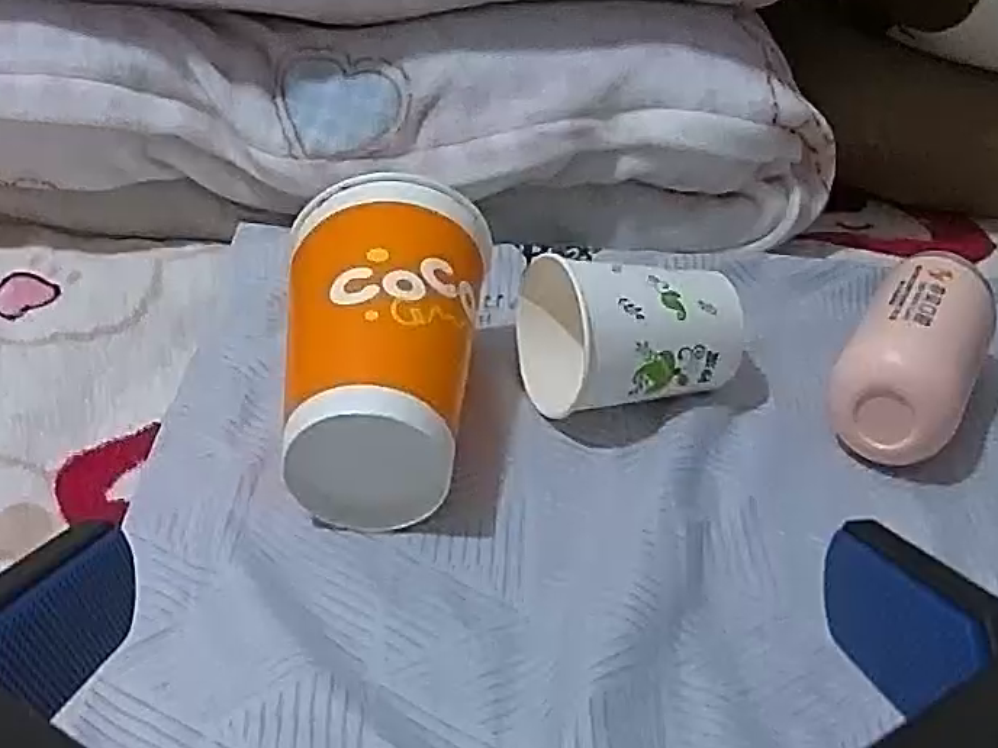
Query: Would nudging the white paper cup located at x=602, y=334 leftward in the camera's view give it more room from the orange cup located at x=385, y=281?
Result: No.
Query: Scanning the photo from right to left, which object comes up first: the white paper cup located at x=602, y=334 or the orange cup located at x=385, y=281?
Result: The white paper cup.
